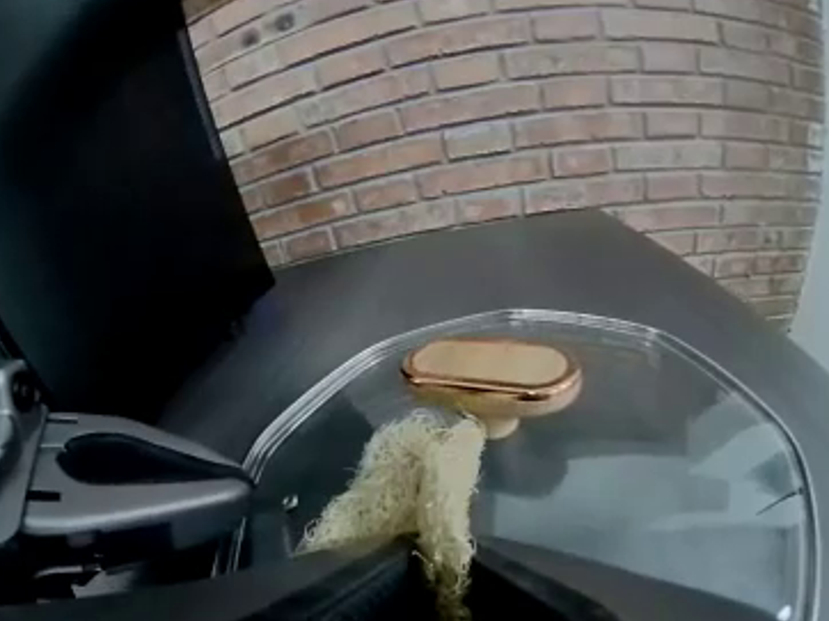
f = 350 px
- I need the width of the knob. Use a full sentence.
- A grasp on the knob requires a jaw opening of about 0.044 m.
- Guess the length of the knob. Use a full sentence.
- The longest side of the knob is approximately 0.066 m.
- Range to the knob? Use a full sentence.
- From where the picture was taken, the knob is about 0.130 m away.
